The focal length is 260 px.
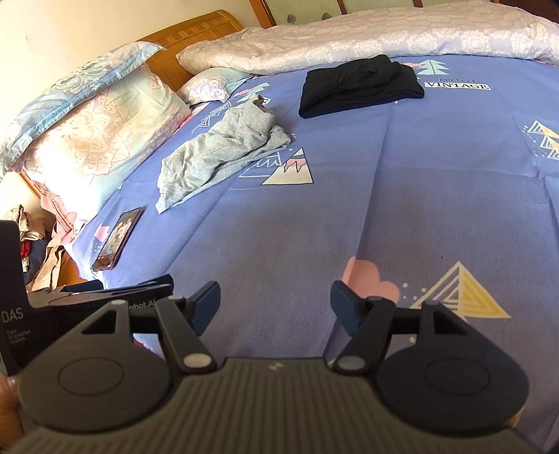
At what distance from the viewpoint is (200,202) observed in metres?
0.43

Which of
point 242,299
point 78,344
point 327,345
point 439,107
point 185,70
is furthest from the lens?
point 185,70

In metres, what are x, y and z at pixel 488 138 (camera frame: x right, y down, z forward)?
(0.313, -0.137, 0.282)

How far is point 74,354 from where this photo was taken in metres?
0.05

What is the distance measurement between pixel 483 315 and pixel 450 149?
240mm

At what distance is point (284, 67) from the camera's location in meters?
0.85

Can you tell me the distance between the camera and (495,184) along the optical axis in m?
0.23

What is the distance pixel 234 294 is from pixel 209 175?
23.8 centimetres

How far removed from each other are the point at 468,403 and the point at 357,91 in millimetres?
519

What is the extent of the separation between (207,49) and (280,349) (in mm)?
1322

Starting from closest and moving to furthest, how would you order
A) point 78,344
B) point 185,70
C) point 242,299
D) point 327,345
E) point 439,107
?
point 78,344
point 327,345
point 242,299
point 439,107
point 185,70

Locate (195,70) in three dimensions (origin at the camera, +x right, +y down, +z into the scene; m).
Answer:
(-0.414, -0.786, 1.064)

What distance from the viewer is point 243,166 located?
1.438 ft

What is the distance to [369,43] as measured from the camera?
645 millimetres

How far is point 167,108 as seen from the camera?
765mm

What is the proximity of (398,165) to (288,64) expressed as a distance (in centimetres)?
74.9

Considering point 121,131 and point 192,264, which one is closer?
point 192,264

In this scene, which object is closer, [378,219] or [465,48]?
[378,219]

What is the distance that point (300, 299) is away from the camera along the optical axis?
0.24m

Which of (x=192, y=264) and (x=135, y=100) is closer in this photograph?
(x=192, y=264)

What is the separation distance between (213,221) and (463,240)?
0.32 metres

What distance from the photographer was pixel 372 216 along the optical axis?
0.28m

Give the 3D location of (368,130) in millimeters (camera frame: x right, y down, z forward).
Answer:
(147, -166, 397)
